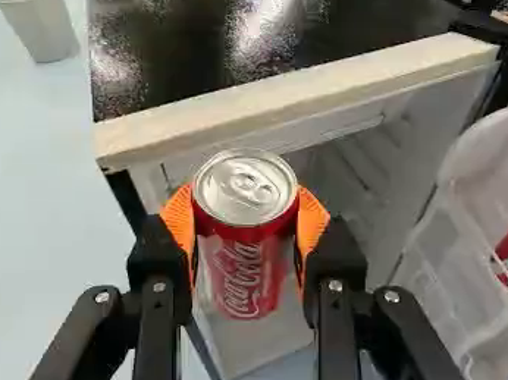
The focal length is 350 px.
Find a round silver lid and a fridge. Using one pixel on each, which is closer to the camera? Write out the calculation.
Round silver lid: pixel (244, 187), depth ≈ 18.9 cm
Fridge: pixel (460, 150), depth ≈ 39.4 cm
Depths: 18.9 < 39.4
Closer to the camera: round silver lid
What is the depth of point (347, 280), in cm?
13.6
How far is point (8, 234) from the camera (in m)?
1.177
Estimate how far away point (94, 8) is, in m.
0.527
